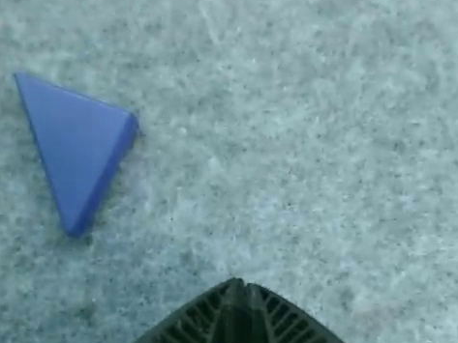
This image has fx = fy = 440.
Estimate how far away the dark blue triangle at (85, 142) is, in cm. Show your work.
Real size ≈ 3.4 cm
Opposite edges: (40, 157), (138, 125)
Size in pixels = √((138 − 40)² + (157 − 125)²) = 103 px
Distance = focal length × real size ÷ size in pixels = 440 × 3.4 ÷ 103 = 14.5 cm
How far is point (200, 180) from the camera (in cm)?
15.3
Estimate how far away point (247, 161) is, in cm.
15.4
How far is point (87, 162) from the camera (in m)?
0.147
